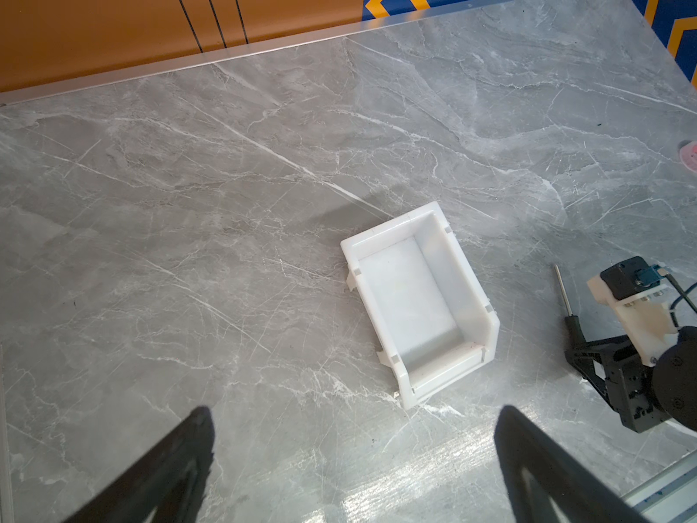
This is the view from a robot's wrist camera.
How far is the surface at (445, 475) from where the picture was taken?
Relative to the camera, the surface at (445, 475) sits at a depth of 12.9 inches.
Taking 20 inches as the threshold, is the surface at (211, 244) beyond it from the camera?
No.
Work out how far the surface at (119, 429) is from the camera's viewpoint.
Seen from the camera, the surface at (119, 429) lies at a depth of 12.9 inches.
Depth-wise, the surface at (18, 140) or the surface at (45, 385): which comes first?
Weighing the surface at (18, 140) against the surface at (45, 385) for camera distance, the nearer is the surface at (45, 385).
Determine whether the surface at (233, 249) is positioned at a distance of less than 7 inches from the camera.
No.
Range to the surface at (528, 297)?
The range from the camera to the surface at (528, 297) is 15.1 inches.
how far away is the surface at (18, 140) from the surface at (119, 429)
The surface at (18, 140) lies at a distance from the surface at (119, 429) of about 14.8 inches.
